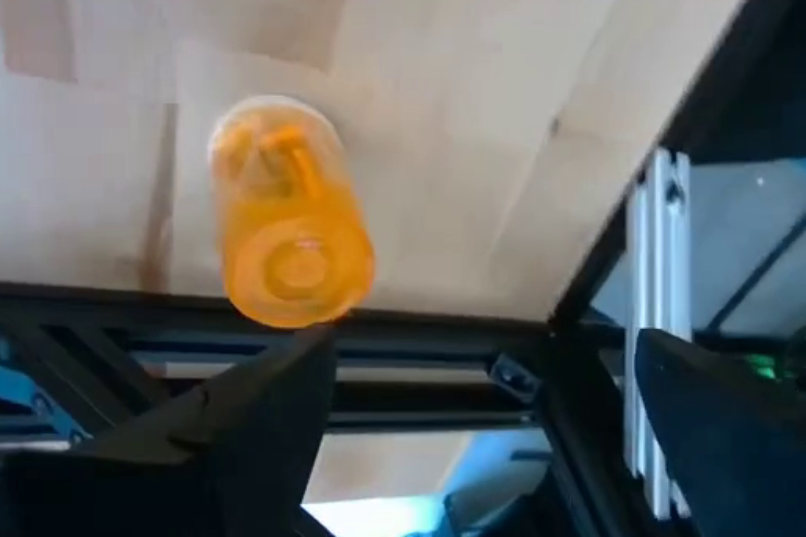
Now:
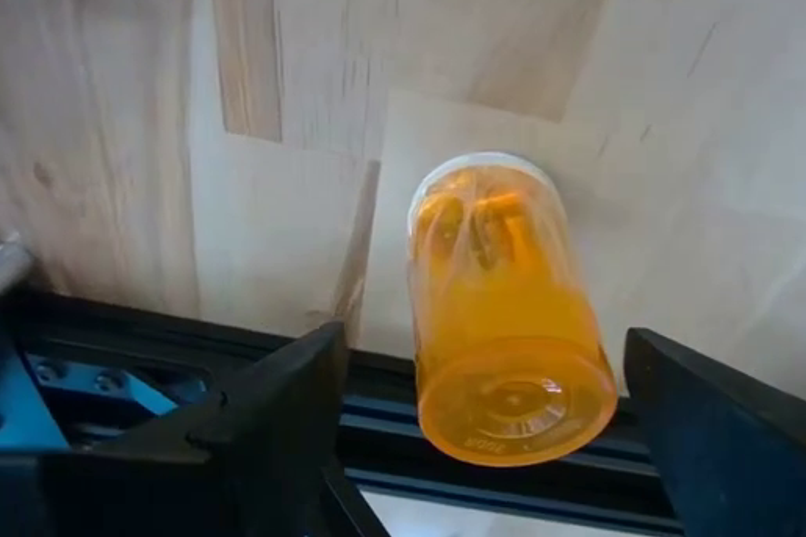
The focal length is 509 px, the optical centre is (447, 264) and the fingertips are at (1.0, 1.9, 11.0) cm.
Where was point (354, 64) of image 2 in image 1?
[143, 15]
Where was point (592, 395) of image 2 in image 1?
[356, 250]
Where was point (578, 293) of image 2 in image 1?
[345, 190]
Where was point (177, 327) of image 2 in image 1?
out of view
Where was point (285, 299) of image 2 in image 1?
[89, 250]
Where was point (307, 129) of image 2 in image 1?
[101, 71]
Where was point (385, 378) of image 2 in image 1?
[200, 315]
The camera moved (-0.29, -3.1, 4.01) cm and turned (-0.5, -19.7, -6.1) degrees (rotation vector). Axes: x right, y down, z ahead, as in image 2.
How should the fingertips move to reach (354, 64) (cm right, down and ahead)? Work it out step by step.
In image 1: (143, 15)
Lens distortion: too large to triangulate
Depth by eye ≈ 13.0 cm
Right of the camera = (x - centre x) · depth / focal length = (354 - 447) · 13.0 / 509 = -2.4 cm
Down from the camera = (y - centre y) · depth / focal length = (64 - 264) · 13.0 / 509 = -5.1 cm
From the fingertips = (right, down, depth) - fingertips = (-2.4, -5.1, 13.0) - (1.0, 1.9, 11.0) = (-3.4, -7.0, 2.0) cm
Between the fingers? no
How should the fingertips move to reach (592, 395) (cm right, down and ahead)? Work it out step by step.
In image 1: (356, 250)
Lens distortion: small
Corrected for the turn = (356, 250) rotated by (0.5, 19.7, 6.1) degrees = (535, 245)
Parallax in y = 245 - 395 = -150 px
Pixels from centre = 245 - 264 = -19 px
Depth = (focal length · move down - pixels from centre · move ahead) / parallax = (509 · (-3.1) - (-19) · 4.01) / (-150) = (-1577.9 - (-76.19)) / (-150) = -1501.71 / (-150) = 10.0 cm
Right of the camera = (x - centre x) · depth / focal length = (592 - 447) · 10.0 / 509 = 2.8 cm
Down from the camera = (y - centre y) · depth / focal length = (395 - 264) · 10.0 / 509 = 2.6 cm
From the fingertips = (right, down, depth) - fingertips = (2.8, 2.6, 10.0) - (1.0, 1.9, 11.0) = (1.8, 0.7, -1.0) cm
Between the fingers? yes
